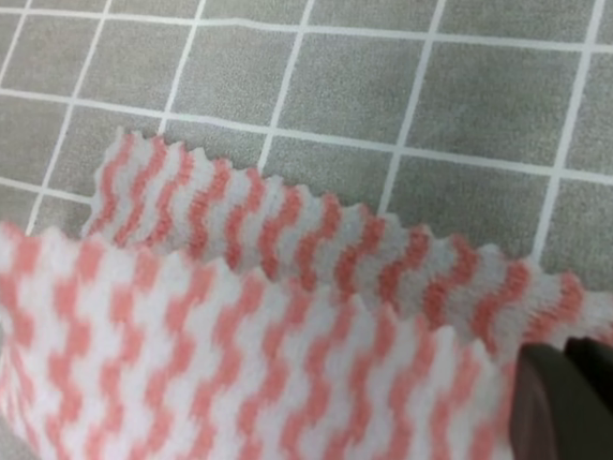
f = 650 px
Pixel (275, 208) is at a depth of 0.219 meters.
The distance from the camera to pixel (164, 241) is 0.235 meters.
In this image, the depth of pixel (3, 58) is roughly 0.299 meters.
